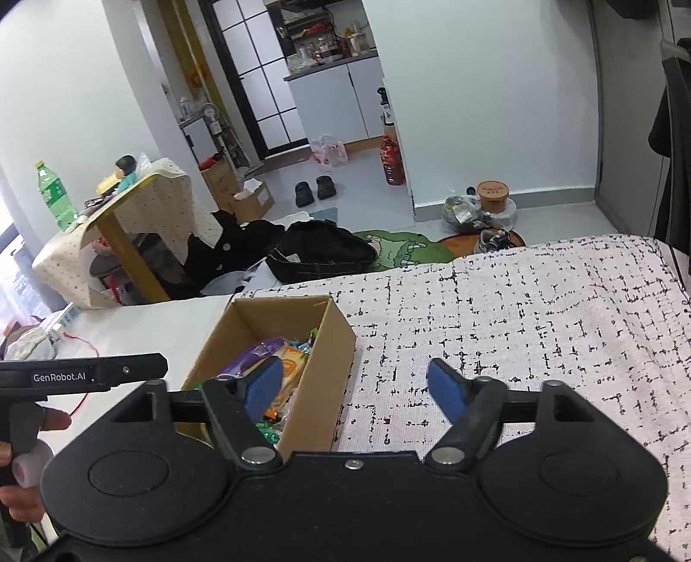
Point (x=490, y=194) further away than point (x=343, y=196)? Reply YES or NO.
NO

Estimate depth: point (x=211, y=358). [metres] Roughly is fine.
0.4

Measure how much further back point (x=425, y=247) is relative to point (x=315, y=351). [metres] Roughly is fine.
1.0

Give me the depth of point (x=354, y=60). [metres] Roughly is fine.
2.0

Say the depth of point (x=236, y=197). [metres] Roughly is fine.
1.9

Could you tell me how far apart point (x=236, y=197) and point (x=211, y=358) really are in metres? Roughly is fine.
1.8

